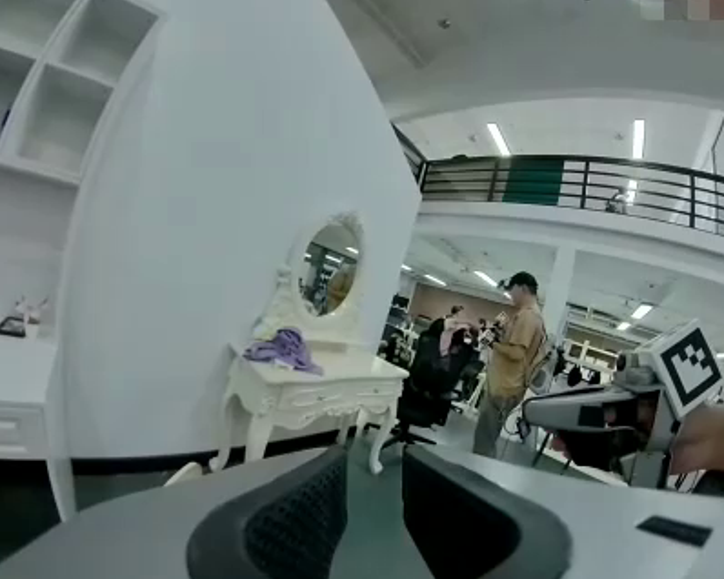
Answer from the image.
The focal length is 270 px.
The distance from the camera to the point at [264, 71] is 111 cm.
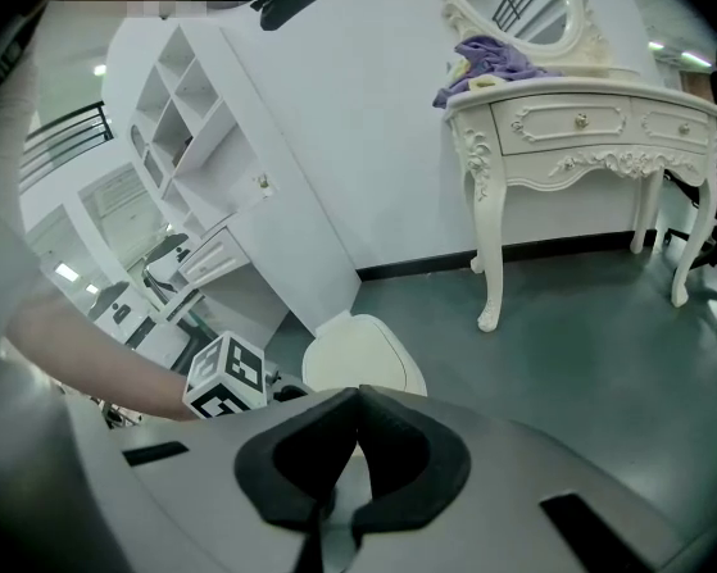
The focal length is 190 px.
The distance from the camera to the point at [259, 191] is 109 cm.
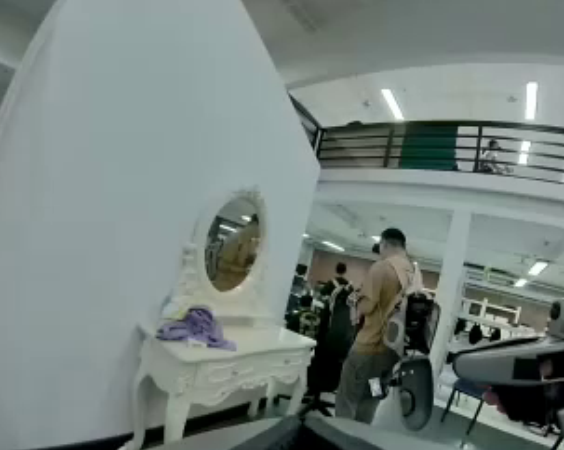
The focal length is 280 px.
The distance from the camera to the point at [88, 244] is 108 cm.
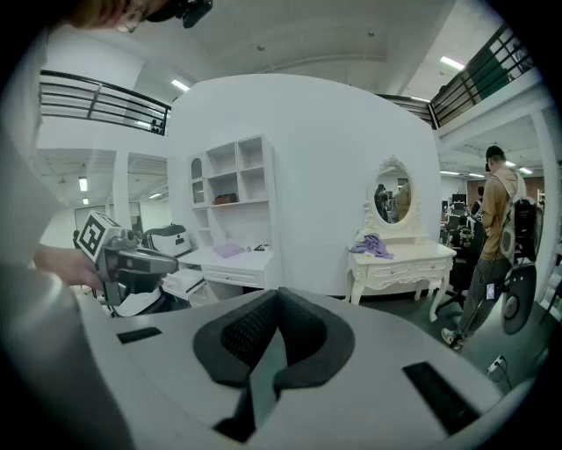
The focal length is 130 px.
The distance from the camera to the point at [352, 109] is 103 cm.
